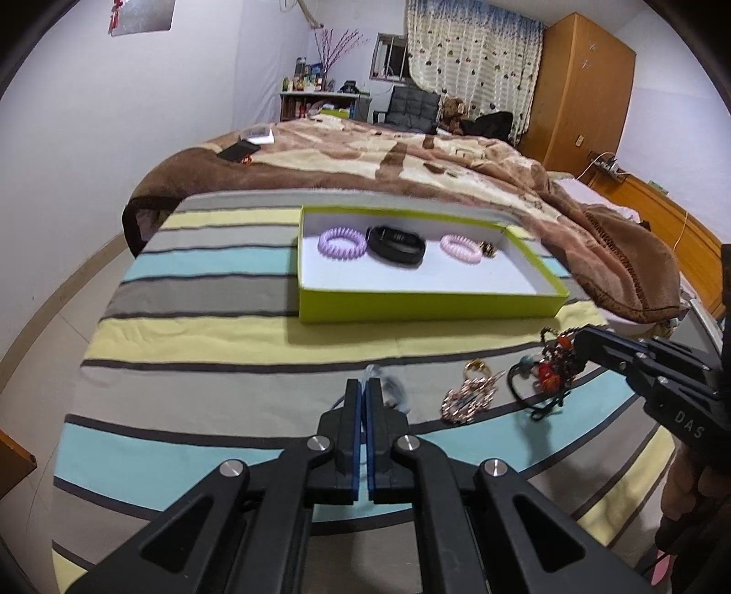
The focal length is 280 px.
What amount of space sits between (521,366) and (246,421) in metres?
0.212

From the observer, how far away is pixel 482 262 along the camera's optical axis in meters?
0.320

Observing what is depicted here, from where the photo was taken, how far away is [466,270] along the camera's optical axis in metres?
0.297

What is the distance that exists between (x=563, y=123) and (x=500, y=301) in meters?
2.035

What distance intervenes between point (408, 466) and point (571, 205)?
135.0 centimetres

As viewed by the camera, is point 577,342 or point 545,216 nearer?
point 577,342

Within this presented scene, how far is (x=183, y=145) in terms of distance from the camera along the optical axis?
1.208 metres

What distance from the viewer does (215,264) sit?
9.76 inches

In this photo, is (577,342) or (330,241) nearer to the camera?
(577,342)

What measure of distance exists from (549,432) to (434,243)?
9.72 inches

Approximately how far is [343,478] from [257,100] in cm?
248.3

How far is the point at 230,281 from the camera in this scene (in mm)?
233

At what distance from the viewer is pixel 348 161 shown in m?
0.756

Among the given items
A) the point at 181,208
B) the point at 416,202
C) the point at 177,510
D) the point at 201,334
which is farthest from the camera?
the point at 416,202

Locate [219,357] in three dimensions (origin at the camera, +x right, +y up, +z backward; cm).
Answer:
(-9.9, -3.0, -17.6)

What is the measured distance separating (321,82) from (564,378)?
2.893 metres

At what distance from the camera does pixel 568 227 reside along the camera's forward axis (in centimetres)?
74.9

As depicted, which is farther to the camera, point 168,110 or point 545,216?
point 168,110

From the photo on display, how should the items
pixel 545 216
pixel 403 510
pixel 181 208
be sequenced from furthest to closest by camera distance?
pixel 545 216 → pixel 181 208 → pixel 403 510

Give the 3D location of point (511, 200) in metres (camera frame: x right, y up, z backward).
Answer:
(0.484, 0.367, -0.761)

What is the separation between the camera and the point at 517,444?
6.21 inches

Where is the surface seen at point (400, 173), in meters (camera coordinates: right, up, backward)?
(0.115, 0.419, -0.758)

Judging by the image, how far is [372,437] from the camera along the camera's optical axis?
0.082 metres
